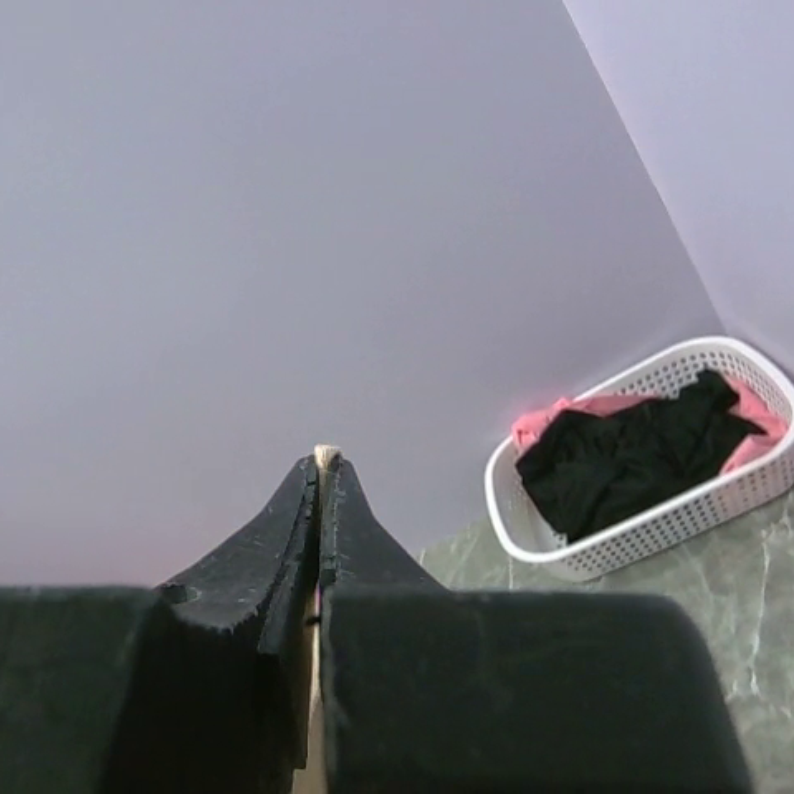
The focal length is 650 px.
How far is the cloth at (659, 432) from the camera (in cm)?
78.5
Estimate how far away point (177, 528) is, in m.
0.954
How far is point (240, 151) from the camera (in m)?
0.699
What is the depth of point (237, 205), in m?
0.727
